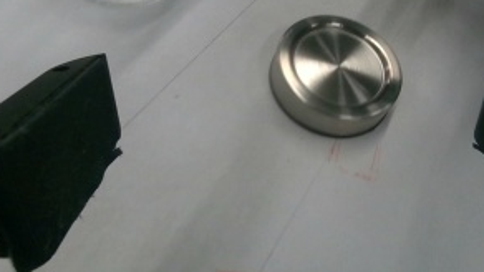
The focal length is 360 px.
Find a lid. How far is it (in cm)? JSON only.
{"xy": [335, 75], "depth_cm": 19.4}
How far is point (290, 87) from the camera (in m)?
0.185
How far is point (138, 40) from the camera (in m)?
0.206
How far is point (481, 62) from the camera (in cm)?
24.8
